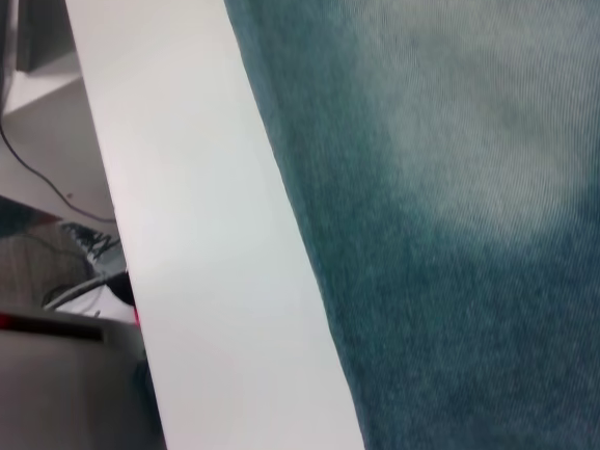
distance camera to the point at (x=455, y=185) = 9 in.
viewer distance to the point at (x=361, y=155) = 10 in.
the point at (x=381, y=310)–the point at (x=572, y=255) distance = 3 in.
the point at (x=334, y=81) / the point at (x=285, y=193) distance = 2 in.
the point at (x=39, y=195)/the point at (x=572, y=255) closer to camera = The point at (x=572, y=255).
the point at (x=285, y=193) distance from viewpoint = 10 in.
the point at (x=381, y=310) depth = 9 in.
